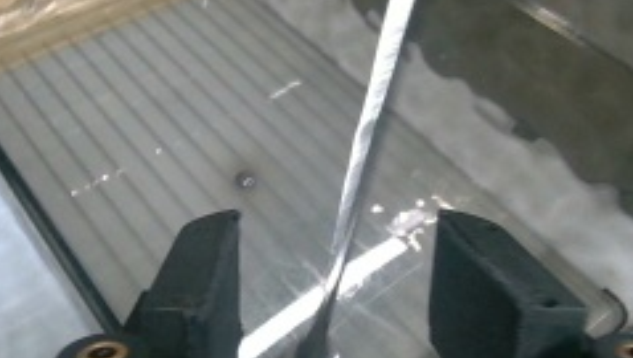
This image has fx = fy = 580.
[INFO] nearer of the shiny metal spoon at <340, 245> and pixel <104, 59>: the shiny metal spoon at <340, 245>
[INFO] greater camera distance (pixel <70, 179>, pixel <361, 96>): pixel <361, 96>
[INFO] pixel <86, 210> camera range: 8.1 inches
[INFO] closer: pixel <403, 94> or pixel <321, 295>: pixel <321, 295>
